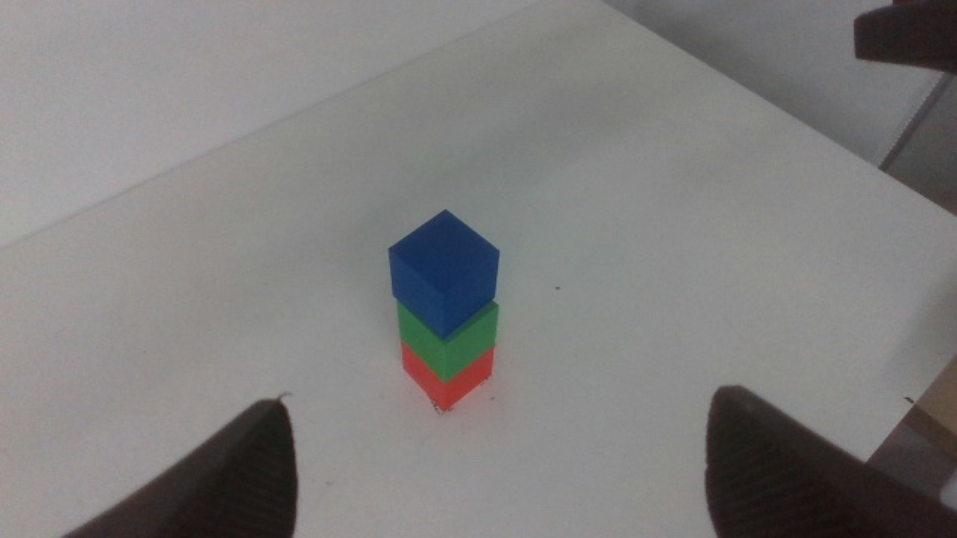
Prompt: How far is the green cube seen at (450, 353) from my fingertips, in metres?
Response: 0.332

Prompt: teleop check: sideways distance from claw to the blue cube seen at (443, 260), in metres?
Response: left: 0.025

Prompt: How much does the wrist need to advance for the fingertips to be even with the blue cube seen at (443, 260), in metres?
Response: 0.284

